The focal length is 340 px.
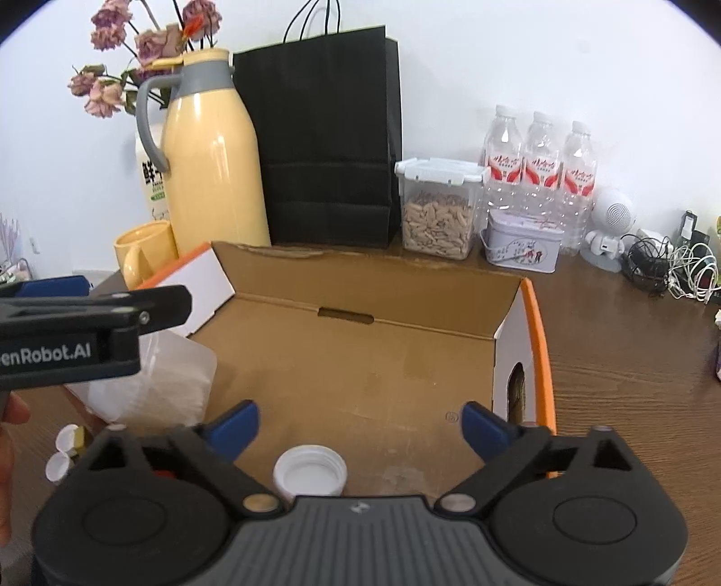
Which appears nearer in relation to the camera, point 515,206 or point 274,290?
point 274,290

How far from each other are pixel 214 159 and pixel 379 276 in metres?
0.251

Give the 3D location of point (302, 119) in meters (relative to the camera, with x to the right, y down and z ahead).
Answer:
(-0.085, -0.297, 0.413)

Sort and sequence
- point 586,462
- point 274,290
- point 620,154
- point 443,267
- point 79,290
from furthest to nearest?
point 620,154
point 274,290
point 443,267
point 79,290
point 586,462

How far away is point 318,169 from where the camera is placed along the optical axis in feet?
1.468

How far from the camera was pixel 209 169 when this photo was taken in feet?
1.132

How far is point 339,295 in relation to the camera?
33.0cm

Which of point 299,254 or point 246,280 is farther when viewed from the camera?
point 246,280

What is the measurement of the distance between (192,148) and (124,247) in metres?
0.163

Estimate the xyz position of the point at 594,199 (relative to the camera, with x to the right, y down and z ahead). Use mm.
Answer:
(376, -204, 417)

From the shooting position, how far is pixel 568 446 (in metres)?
0.074

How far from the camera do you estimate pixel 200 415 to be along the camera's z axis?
0.670 feet

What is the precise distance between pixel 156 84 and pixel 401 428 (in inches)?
17.44

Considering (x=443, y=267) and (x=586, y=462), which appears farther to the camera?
(x=443, y=267)

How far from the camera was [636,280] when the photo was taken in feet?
1.313

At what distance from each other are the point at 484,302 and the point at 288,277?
0.194 metres

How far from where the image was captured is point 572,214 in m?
0.430

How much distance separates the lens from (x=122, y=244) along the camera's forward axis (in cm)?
39.9

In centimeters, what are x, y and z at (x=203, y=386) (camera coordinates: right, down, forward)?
(-10.8, 4.1, 20.9)

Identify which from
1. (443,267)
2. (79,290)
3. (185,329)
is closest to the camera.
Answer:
(79,290)

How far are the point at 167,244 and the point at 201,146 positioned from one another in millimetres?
152

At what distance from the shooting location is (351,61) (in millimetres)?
341

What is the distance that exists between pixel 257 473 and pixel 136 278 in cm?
30.4
